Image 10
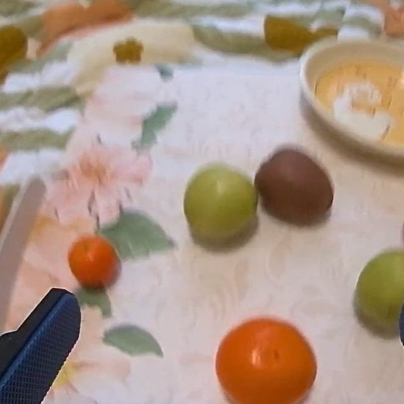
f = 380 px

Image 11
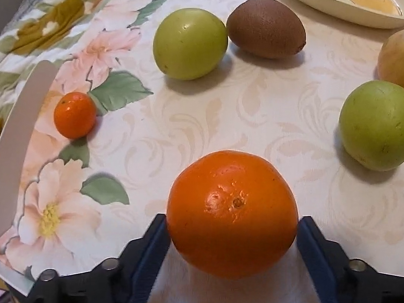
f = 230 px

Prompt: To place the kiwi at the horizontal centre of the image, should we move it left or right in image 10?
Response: Left.

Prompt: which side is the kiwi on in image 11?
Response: Right.

